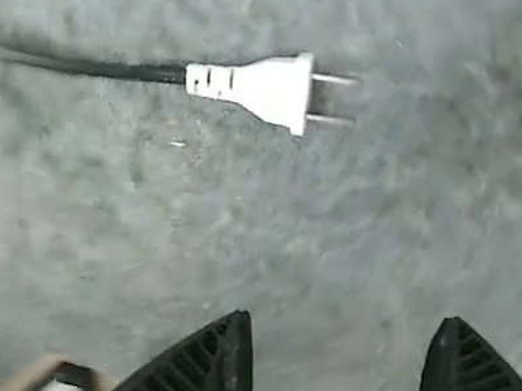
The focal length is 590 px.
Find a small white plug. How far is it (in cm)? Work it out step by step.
Location: (274, 86)
Edge pixels: (268, 59), (274, 123)
Span in the image = √((274 - 268)² + (123 - 59)²) = 64 px
Real span ≈ 2.0 cm
Distance = focal length × real span / span in the image = 590 × 2.0 / 64 = 18.4 cm
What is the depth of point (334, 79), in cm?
18.7
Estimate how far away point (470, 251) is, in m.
0.211
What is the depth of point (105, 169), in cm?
19.9
